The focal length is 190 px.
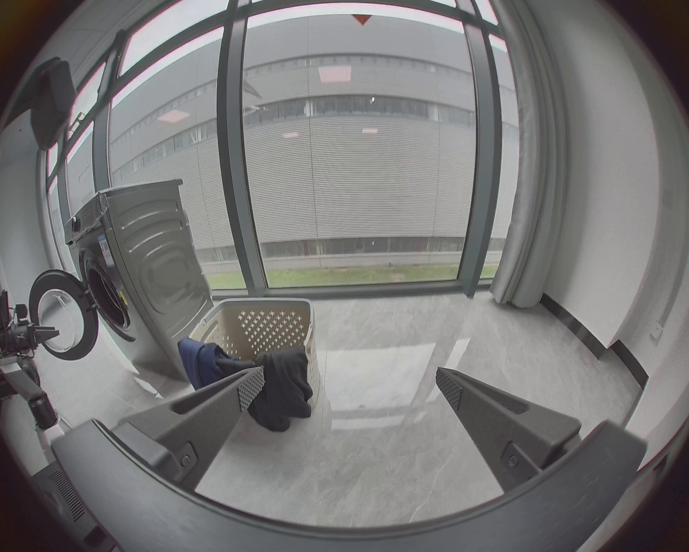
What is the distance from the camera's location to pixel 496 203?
900 millimetres

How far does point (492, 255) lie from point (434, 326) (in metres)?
0.767

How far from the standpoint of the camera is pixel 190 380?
15.70 inches

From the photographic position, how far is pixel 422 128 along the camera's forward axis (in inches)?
33.95

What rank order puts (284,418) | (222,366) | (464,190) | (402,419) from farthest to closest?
(464,190) > (402,419) > (284,418) > (222,366)

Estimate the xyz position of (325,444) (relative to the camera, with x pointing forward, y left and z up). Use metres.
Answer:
(0.480, 0.065, -0.551)

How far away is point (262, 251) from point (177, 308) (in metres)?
0.664

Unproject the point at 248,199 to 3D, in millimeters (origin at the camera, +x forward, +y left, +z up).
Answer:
(1014, 588, 466)

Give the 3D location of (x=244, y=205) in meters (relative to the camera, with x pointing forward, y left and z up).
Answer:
(0.981, 0.591, 0.412)

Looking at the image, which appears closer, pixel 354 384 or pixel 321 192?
pixel 354 384

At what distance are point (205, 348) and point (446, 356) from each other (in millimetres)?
944

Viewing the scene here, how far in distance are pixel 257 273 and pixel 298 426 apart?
0.933 metres

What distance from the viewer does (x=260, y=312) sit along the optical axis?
65.2 cm

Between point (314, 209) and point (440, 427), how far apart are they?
1.210m

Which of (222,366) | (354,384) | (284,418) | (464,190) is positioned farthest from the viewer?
(464,190)

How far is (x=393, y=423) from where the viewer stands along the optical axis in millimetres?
535

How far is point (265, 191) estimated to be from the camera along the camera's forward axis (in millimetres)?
1013

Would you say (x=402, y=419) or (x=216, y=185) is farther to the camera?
(x=216, y=185)

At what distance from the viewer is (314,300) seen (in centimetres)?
124.8

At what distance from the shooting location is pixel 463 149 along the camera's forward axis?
0.907 metres

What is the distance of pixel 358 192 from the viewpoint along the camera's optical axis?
3.420ft

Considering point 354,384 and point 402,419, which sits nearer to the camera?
point 402,419

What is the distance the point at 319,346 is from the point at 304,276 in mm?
548
